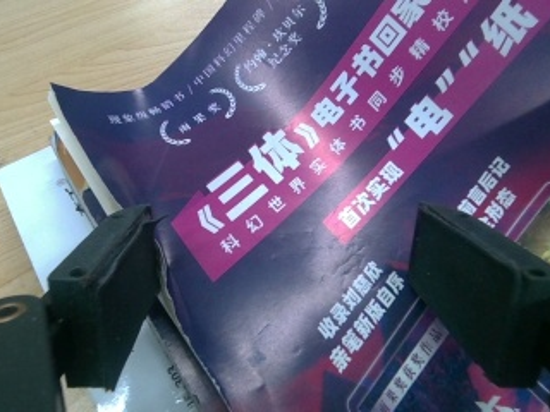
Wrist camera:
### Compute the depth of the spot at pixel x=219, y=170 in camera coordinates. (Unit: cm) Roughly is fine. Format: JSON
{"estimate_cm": 13}

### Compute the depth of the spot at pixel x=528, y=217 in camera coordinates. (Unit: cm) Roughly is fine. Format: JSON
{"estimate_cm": 12}

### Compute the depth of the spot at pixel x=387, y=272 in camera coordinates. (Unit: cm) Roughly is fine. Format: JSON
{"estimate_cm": 10}

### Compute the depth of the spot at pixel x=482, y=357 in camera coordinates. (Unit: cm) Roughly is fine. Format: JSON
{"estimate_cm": 7}

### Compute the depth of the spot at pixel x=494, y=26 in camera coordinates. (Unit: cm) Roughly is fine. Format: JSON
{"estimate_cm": 13}

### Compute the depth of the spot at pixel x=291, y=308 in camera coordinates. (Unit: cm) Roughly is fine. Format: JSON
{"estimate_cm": 11}

